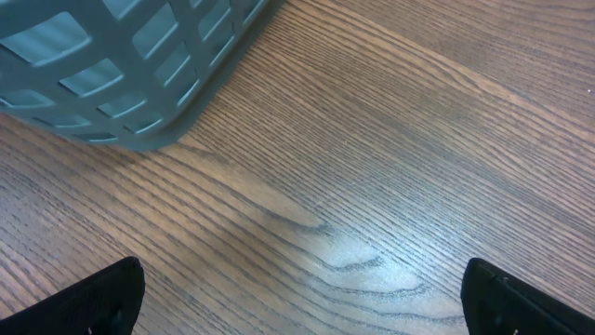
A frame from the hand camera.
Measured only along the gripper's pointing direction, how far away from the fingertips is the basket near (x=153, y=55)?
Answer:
6.0 centimeters
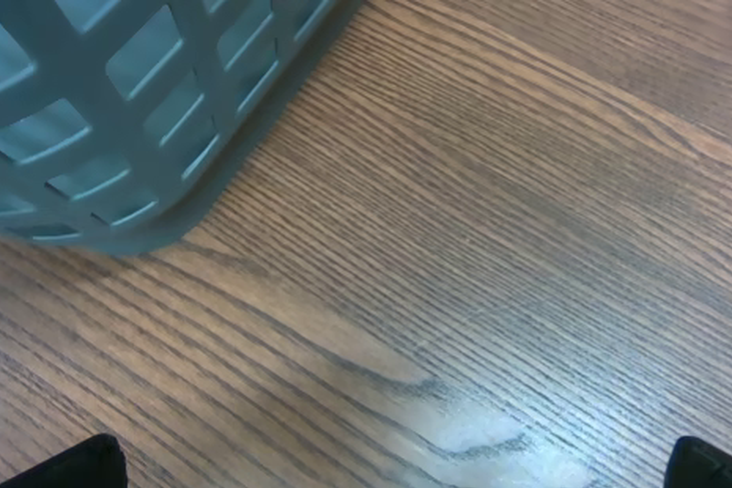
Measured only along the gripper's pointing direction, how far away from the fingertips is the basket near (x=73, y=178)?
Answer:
6.4 centimeters
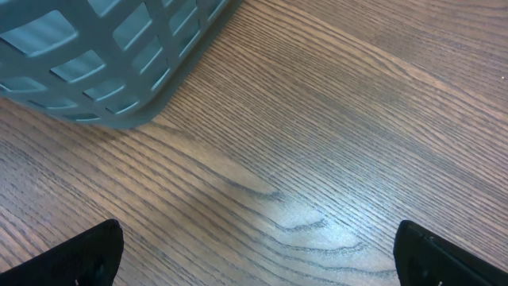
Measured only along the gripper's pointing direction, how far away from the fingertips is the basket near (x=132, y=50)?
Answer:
6.2 centimeters
